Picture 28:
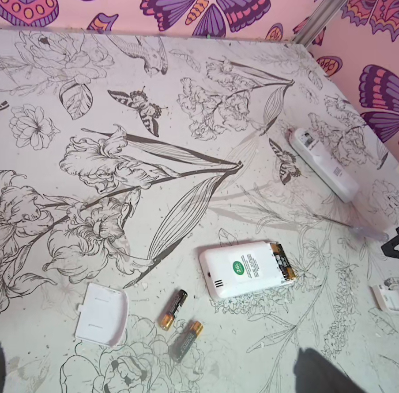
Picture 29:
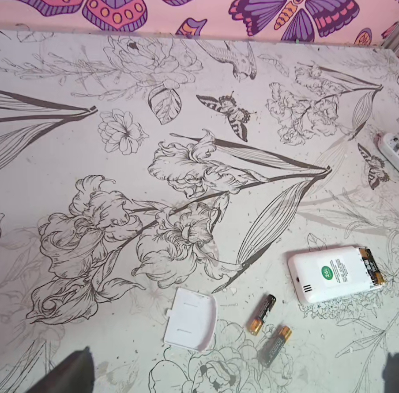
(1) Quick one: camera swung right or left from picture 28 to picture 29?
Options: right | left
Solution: left
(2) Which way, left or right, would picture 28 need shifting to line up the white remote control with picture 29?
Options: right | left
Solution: right
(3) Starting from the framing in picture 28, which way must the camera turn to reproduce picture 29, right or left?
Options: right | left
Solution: left
